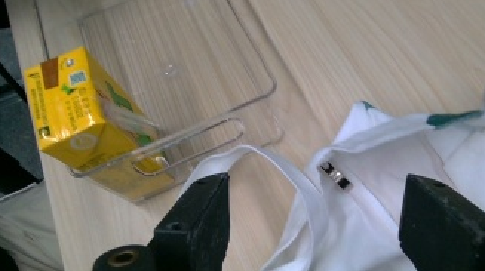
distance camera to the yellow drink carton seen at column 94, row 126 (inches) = 7.3
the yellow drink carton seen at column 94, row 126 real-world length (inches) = 4.7
